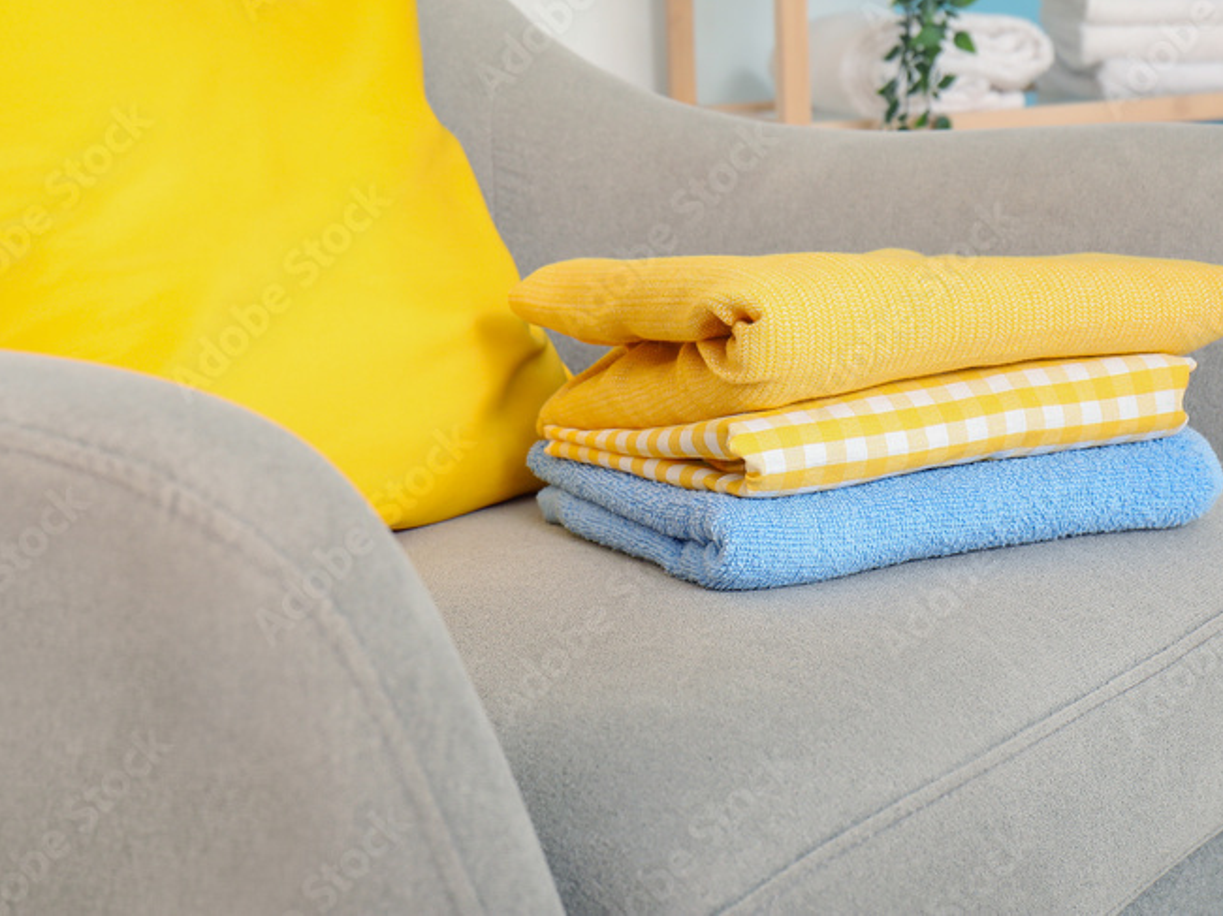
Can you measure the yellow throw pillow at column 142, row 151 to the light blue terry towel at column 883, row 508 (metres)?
About 0.420 m.

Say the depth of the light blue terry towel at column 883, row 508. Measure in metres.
About 1.127 m.

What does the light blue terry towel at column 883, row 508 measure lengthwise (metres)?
About 0.331 m.

